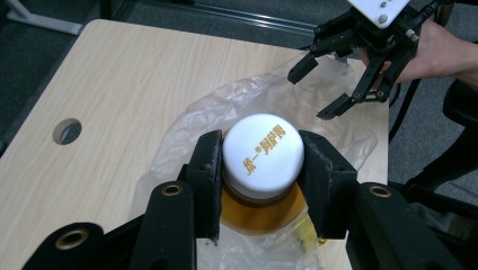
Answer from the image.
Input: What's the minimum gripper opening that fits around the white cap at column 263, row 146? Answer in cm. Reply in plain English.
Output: The real-world width of the white cap at column 263, row 146 is close to 3.0 cm.
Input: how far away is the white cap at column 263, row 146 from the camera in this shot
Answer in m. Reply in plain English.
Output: In this image, the depth of the white cap at column 263, row 146 is roughly 0.091 m.
